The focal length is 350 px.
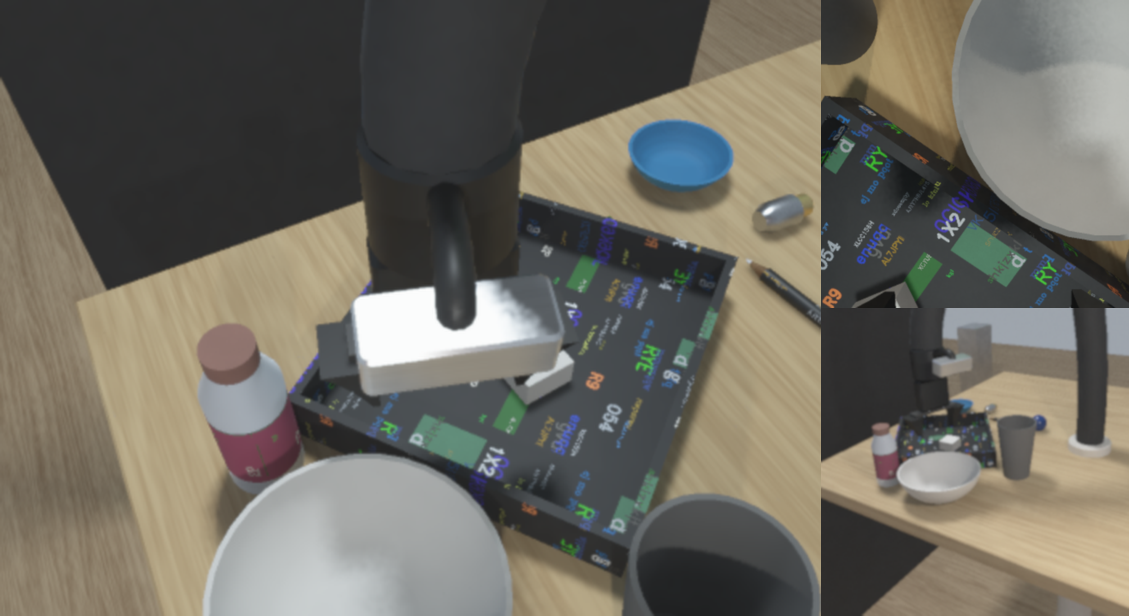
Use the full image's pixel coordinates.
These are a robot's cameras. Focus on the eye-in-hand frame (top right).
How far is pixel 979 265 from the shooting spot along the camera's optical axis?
0.220 meters

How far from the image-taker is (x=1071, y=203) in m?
0.186

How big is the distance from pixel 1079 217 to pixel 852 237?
14.0 cm

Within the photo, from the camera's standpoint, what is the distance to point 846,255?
0.227m

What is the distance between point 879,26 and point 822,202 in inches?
4.43

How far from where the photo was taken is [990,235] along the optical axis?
217 millimetres

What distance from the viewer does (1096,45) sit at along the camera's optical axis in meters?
0.197

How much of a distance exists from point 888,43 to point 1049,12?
0.095 metres

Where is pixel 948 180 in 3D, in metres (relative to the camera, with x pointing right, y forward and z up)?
(-0.014, 0.180, -0.014)

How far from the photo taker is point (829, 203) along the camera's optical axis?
223 mm

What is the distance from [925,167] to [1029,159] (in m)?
0.059

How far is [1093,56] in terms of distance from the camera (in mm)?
198

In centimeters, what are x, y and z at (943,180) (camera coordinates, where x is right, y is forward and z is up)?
(-1.6, 18.1, -1.4)

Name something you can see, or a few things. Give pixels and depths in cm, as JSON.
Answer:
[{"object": "bowl", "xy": [1112, 107], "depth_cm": 20.0}]

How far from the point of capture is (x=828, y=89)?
0.218 meters
